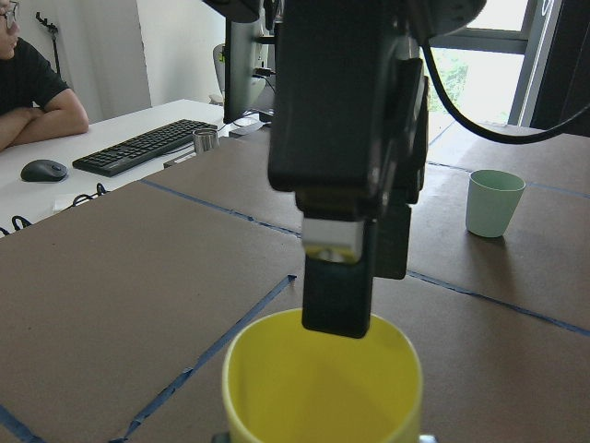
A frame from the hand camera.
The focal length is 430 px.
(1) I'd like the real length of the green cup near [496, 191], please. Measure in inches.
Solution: 3.9
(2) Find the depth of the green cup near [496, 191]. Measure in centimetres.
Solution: 59.0
